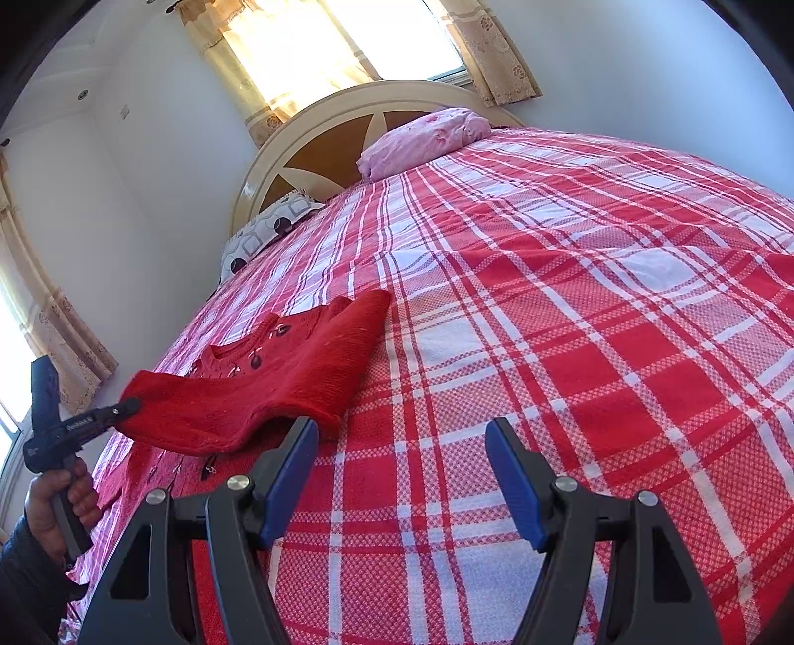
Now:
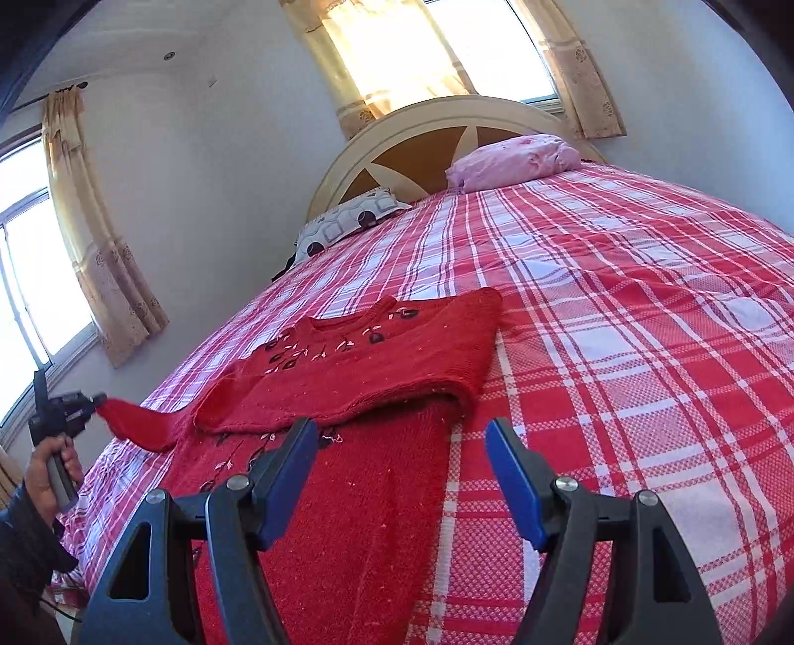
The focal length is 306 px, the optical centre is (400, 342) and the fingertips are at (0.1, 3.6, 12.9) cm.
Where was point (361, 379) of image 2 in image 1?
[244, 407]
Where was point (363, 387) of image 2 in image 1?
[245, 415]
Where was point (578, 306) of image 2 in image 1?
[436, 296]
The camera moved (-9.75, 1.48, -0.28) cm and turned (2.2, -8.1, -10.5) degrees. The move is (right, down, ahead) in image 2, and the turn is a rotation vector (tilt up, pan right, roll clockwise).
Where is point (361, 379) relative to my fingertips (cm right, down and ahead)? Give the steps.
In image 1: (244, 407)
Lens distortion: too large to triangulate
Depth by eye ≈ 26.8 cm
Right of the camera = (x − centre x) × depth / focal length = (361 − 400) × 26.8 / 306 = -3.4 cm
Down from the camera = (y − centre y) × depth / focal length = (379 − 342) × 26.8 / 306 = 3.2 cm
From the fingertips = (right, down, depth) − fingertips = (-3.4, 3.2, 26.8) − (0.1, 3.6, 12.9) = (-3.5, -0.4, 13.9) cm
If I closed now, would that point be between the fingertips? no
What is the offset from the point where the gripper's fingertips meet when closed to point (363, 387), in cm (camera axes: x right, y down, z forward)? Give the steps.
In image 1: (245, 415)
Lens distortion: too large to triangulate
Depth by eye ≈ 25.4 cm
Right of the camera = (x − centre x) × depth / focal length = (363 − 400) × 25.4 / 306 = -3.1 cm
Down from the camera = (y − centre y) × depth / focal length = (387 − 342) × 25.4 / 306 = 3.7 cm
From the fingertips = (right, down, depth) − fingertips = (-3.1, 3.7, 25.4) − (0.1, 3.6, 12.9) = (-3.2, 0.1, 12.5) cm
If I closed now, would that point be between the fingertips? no
